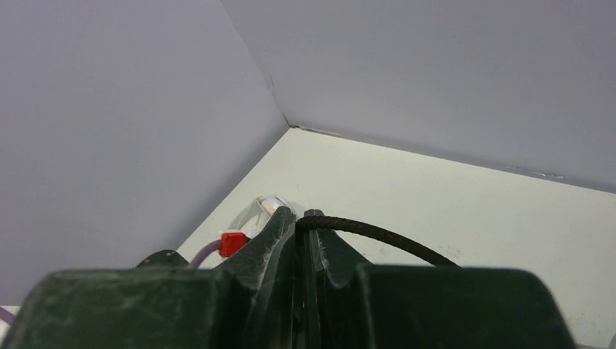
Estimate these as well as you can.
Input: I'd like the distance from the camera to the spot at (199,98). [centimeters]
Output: 80.6
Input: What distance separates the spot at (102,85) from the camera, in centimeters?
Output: 64.8
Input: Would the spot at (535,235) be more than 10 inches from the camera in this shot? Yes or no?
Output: Yes
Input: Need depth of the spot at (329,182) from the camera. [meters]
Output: 0.781
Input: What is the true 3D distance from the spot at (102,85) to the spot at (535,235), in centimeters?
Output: 86.1
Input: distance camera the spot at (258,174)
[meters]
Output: 0.913
